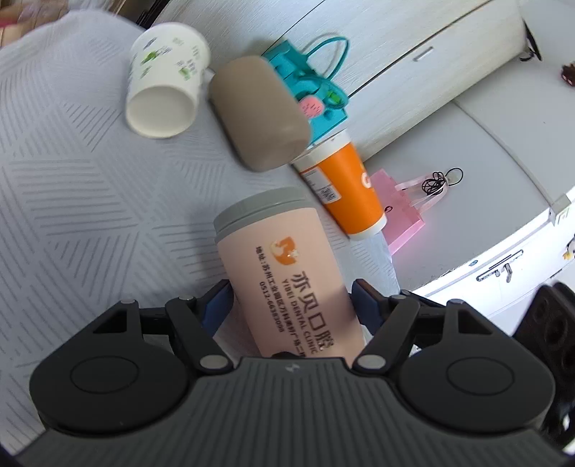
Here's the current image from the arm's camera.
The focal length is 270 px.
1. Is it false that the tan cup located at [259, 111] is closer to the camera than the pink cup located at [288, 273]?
yes
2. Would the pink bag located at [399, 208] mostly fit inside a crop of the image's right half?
yes
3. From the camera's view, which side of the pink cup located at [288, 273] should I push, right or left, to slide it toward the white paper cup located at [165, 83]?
right
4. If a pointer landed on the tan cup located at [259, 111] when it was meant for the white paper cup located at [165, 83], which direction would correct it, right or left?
left
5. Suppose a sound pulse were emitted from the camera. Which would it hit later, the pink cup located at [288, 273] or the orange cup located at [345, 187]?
the orange cup
